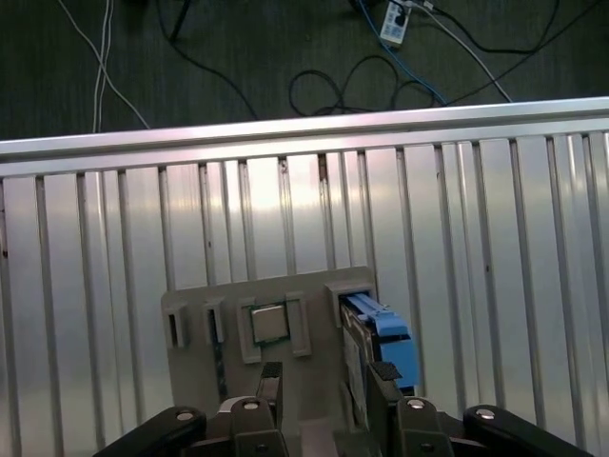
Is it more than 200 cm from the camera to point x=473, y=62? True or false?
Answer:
false
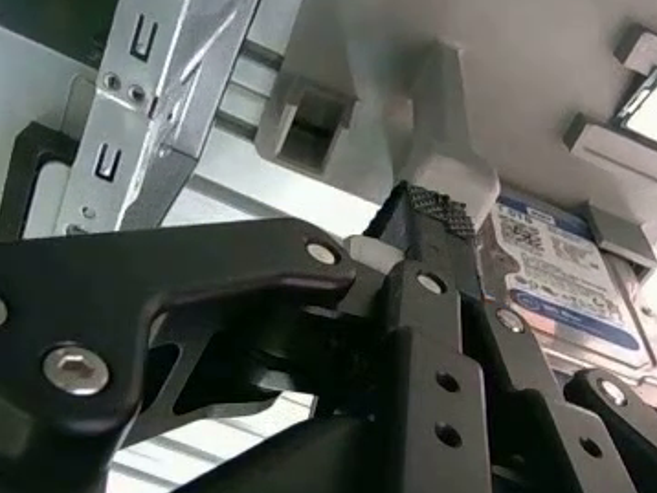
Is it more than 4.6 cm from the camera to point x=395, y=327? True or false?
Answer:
true
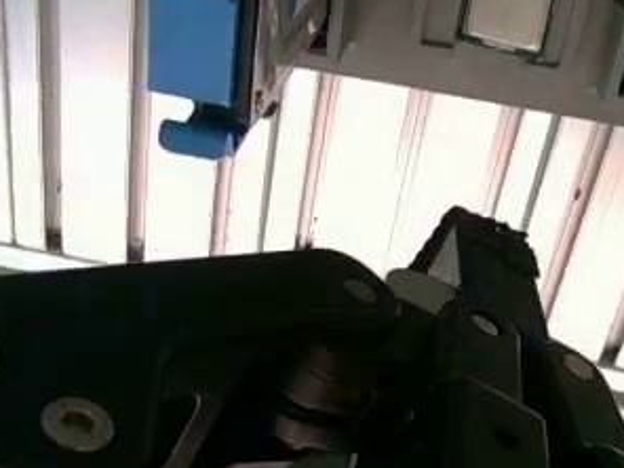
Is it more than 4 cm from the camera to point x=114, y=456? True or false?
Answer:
true
